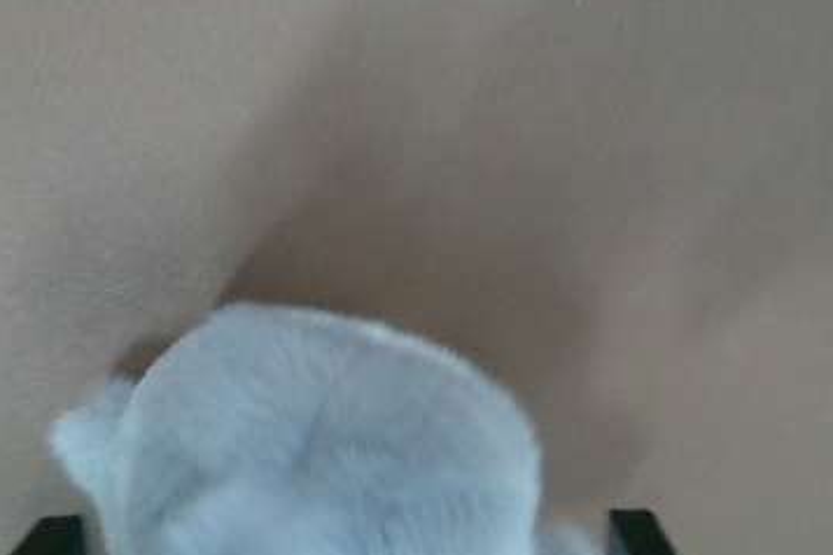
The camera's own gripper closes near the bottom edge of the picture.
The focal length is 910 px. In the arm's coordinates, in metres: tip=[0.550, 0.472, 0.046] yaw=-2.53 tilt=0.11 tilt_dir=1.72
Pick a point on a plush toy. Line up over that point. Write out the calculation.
Plush toy: at (313, 483)
Where the gripper would land: (349, 530)
Offset right in the image: about -0.005 m
Offset up in the image: about 0.013 m
Image right, in the arm's axes = (cos(yaw), sin(yaw)) = (cos(-2.53), sin(-2.53)) = (-0.819, -0.574)
Image up, in the arm's axes = (-sin(yaw), cos(yaw)) = (0.574, -0.819)
Move = offset right * image right + offset up * image up = -0.005 * (-0.819, -0.574) + 0.013 * (0.574, -0.819) = (0.012, -0.008) m
Target = tip + move = (0.550, 0.472) + (0.012, -0.008) = (0.562, 0.464) m
Distance to move = sqrt(0.012^2 + (-0.008)^2) = 0.014 m
Lined up before the move (within 0.02 m)? 0.014 < 0.02, so yes
